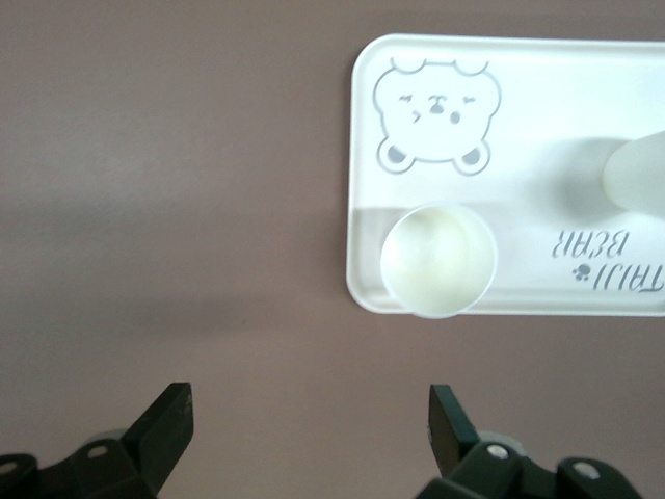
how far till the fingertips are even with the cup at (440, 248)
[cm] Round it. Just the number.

19

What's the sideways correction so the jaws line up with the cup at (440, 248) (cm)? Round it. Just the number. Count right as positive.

10

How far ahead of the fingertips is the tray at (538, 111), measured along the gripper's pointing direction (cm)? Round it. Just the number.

18

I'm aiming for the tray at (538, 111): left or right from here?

right

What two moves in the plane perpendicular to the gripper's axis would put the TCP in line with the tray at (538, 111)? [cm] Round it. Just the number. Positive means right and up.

18, 16

